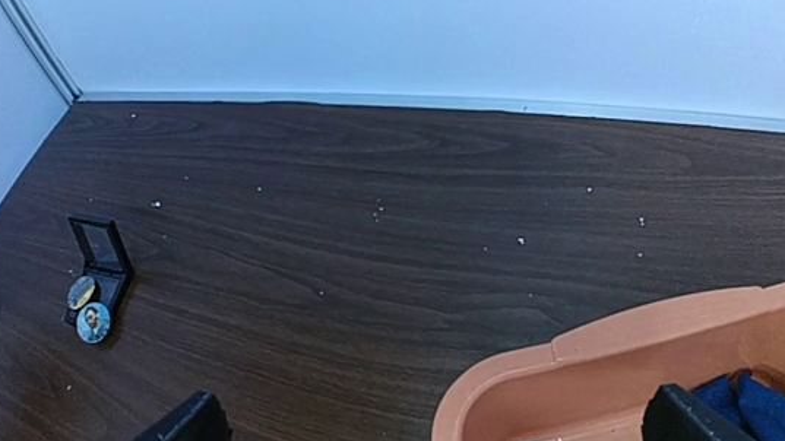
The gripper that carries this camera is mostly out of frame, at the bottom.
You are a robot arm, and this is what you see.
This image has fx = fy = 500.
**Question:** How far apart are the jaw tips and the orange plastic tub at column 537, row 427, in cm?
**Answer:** Around 25.6 cm.

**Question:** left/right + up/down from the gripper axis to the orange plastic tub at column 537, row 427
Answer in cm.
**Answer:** Right: 7.2 cm; down: 20.1 cm.

